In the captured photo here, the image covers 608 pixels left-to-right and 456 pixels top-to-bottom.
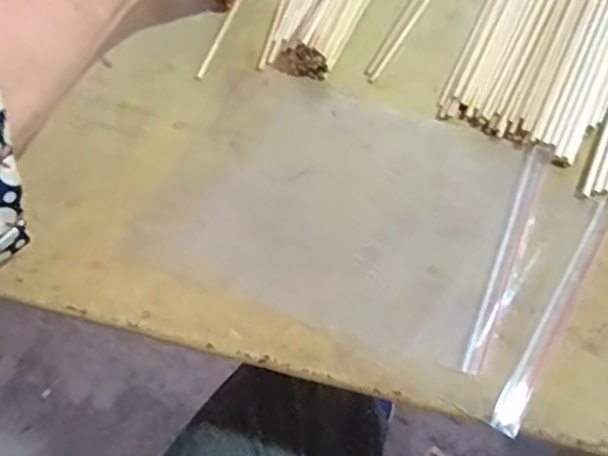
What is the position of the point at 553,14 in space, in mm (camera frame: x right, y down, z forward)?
(183, -157, 433)

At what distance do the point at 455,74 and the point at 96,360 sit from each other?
3.183ft

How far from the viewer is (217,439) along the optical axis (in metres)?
0.546

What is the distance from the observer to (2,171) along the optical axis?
326mm

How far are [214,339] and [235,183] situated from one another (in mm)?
111

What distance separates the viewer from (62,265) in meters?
0.399

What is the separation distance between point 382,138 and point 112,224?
0.189 meters

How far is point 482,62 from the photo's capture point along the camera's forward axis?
0.422 metres

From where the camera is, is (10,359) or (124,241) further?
(10,359)

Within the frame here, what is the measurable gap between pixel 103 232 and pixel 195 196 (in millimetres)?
63

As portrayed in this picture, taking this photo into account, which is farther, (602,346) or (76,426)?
(76,426)

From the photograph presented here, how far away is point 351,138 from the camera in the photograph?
0.422m

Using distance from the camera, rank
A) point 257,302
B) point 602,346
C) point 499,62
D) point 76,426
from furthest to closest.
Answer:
point 76,426, point 499,62, point 257,302, point 602,346

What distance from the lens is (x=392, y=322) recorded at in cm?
35.2

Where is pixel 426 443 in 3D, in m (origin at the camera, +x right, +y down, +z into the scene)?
(0.212, 0.373, 1.030)

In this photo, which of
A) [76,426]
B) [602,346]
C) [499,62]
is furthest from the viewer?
[76,426]

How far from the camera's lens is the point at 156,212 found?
41.7 centimetres

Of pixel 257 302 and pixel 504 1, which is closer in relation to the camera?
pixel 257 302

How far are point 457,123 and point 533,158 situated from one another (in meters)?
0.057

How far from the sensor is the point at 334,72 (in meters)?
0.446

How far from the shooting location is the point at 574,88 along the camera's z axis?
400 millimetres

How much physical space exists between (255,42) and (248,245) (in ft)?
0.546

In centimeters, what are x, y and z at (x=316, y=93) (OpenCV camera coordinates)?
(1.0, -9.7, 44.2)
